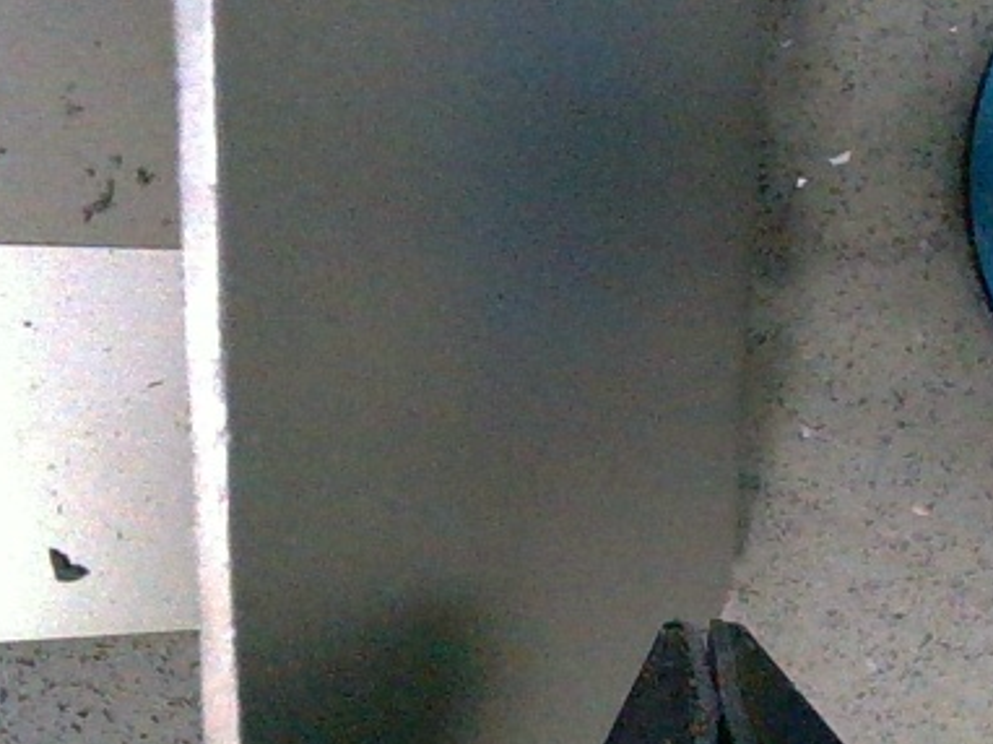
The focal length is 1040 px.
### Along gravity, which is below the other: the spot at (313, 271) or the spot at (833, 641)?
the spot at (833, 641)

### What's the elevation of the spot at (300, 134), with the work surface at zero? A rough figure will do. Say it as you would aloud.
one hundred seventy millimetres

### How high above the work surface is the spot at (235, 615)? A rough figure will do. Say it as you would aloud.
one hundred seventy-six millimetres

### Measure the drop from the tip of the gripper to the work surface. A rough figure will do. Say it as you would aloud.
one hundred fifty-five millimetres

